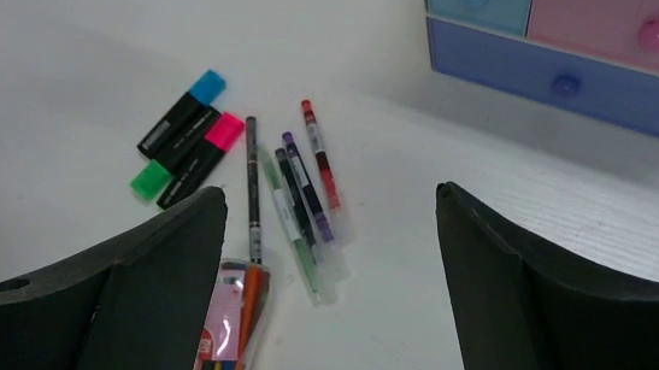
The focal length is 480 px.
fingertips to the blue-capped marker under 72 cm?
yes
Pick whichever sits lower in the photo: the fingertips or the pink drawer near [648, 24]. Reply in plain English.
In the photo, the fingertips appear lower than the pink drawer near [648, 24].
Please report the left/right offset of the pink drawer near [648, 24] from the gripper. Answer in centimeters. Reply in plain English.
The left/right displacement of the pink drawer near [648, 24] relative to the tool tip is 18.0 cm right.
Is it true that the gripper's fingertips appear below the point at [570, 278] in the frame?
No.
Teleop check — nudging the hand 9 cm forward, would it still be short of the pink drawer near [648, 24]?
yes
